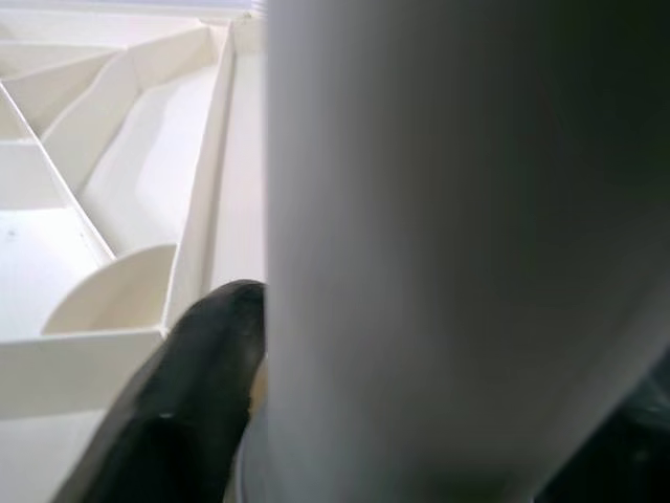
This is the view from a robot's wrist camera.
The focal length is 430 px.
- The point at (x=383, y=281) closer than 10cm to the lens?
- Yes.
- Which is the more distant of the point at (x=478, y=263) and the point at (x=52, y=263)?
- The point at (x=52, y=263).
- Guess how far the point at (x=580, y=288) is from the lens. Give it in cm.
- 6.7cm.
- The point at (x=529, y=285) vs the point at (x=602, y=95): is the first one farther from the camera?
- Yes.
